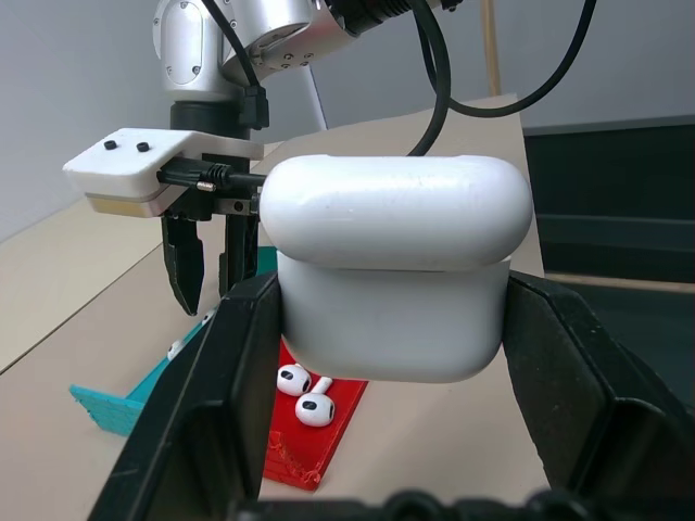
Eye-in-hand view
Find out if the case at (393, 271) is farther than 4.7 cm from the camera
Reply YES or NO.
YES
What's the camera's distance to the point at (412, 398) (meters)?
0.20 m
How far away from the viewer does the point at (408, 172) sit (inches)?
3 in
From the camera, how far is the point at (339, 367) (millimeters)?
94 mm
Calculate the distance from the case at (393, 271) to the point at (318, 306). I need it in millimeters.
17 mm
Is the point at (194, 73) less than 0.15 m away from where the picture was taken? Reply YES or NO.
NO
